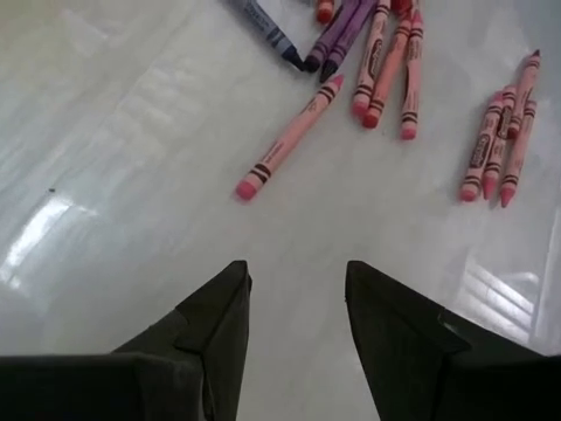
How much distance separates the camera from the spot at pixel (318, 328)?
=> 17.9cm
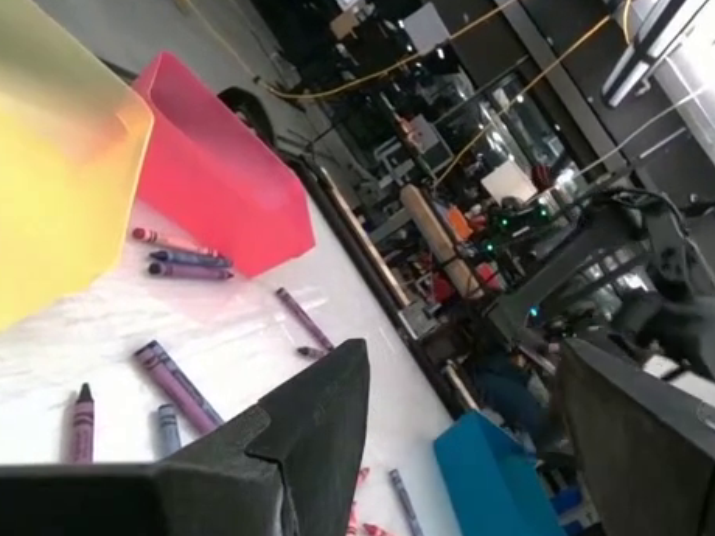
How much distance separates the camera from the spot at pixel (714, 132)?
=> 353.5cm
